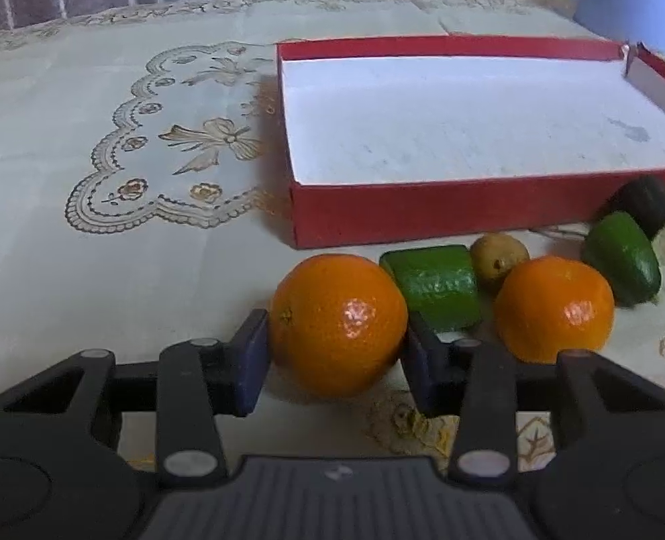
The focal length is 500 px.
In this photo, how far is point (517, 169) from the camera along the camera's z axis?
0.27m

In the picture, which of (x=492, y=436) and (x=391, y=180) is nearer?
(x=492, y=436)

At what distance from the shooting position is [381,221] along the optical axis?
21.5cm

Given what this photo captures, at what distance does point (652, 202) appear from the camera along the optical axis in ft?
0.65

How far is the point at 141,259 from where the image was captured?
0.22 meters

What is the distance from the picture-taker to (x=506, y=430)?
72 millimetres

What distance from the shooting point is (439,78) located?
0.35m

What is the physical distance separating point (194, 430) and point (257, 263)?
5.74 inches

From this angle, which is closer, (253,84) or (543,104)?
(543,104)

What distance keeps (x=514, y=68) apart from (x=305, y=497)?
38.2 centimetres

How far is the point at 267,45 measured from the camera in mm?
425

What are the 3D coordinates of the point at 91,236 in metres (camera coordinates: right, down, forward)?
(-0.121, -0.014, 0.230)

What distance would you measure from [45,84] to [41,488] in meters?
0.45

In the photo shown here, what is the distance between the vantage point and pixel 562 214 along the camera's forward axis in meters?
0.23

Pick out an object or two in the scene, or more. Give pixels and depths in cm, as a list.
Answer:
- red box (487,210): 21.7 cm
- tabletop (17,204): 24.9 cm
- green cut chunk (433,286): 17.3 cm
- small yellow-brown fruit (498,259): 18.8 cm

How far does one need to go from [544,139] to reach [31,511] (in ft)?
1.05

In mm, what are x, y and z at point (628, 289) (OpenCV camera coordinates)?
(124, 12, 185)

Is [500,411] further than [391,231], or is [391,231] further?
[391,231]
